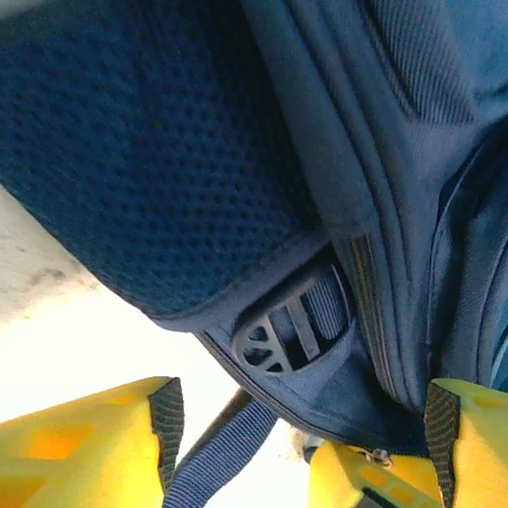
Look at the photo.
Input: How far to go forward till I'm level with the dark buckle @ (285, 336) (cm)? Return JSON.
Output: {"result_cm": 3.0}
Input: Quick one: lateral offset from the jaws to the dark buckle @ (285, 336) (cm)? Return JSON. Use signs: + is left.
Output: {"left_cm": 0.4}
